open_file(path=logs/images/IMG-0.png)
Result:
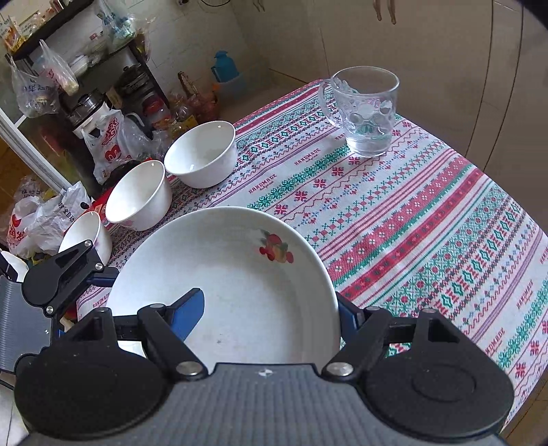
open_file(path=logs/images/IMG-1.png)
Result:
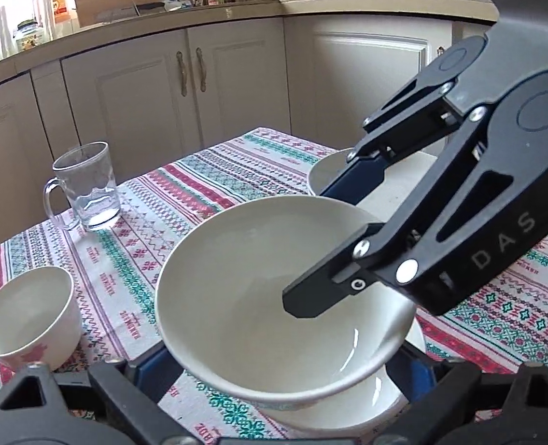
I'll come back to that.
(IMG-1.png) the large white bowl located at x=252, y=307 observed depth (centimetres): 17.7
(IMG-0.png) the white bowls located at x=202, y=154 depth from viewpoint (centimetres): 37.5
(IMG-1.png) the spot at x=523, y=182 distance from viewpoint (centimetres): 7.0
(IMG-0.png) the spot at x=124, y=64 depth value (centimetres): 117.3
